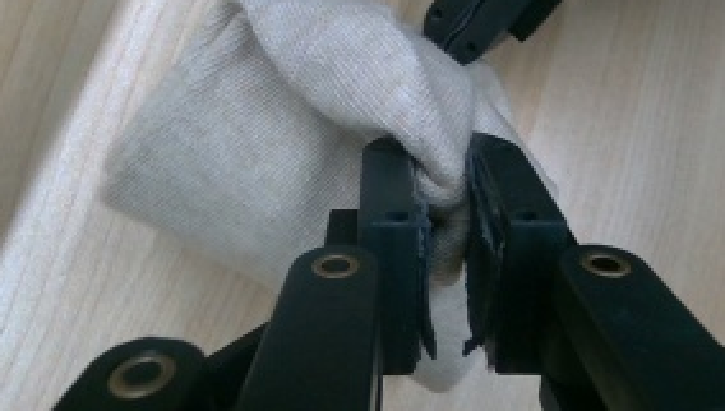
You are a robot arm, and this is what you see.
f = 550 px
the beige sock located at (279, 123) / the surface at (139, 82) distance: 2.7 inches
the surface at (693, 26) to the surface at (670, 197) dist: 2.4 inches
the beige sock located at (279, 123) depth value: 3.7 inches
